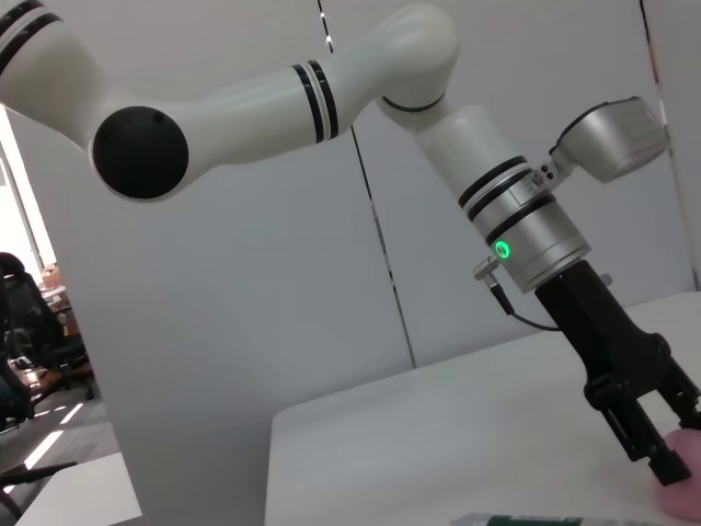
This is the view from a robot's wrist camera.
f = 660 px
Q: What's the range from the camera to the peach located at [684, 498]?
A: 17.8 inches.
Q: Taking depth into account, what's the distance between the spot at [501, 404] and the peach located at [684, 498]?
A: 10.8 inches.
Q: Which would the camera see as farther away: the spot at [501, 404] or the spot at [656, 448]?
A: The spot at [501, 404].
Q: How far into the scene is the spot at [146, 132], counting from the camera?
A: 17.2 inches.
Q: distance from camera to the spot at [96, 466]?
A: 54.1 inches.
